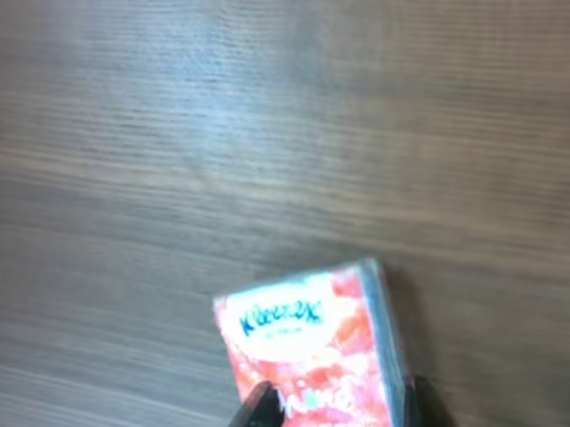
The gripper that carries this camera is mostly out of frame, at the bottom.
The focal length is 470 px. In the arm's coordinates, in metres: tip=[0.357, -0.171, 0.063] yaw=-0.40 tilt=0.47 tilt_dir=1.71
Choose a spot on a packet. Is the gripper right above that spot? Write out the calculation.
Packet: at (307, 331)
Where the gripper would land: (403, 324)
Offset right in the picture ≈ -0.018 m
Offset up in the picture ≈ 0.009 m
Picture right, in the arm's axes = (cos(yaw), sin(yaw)) = (cos(-0.40), sin(-0.40)) = (0.921, -0.389)
Picture up, in the arm's axes = (-sin(yaw), cos(yaw)) = (0.389, 0.921)
Move = offset right × picture right + offset up × picture up = -0.018 × (0.921, -0.389) + 0.009 × (0.389, 0.921) = (-0.013, 0.015) m
Goal = tip + move = (0.357, -0.171) + (-0.013, 0.015) = (0.344, -0.156) m
Distance to move = √((-0.013)² + 0.015²) = 0.01985 m
Lined up (within 0.02 m)? 0.01985 < 0.02, so yes
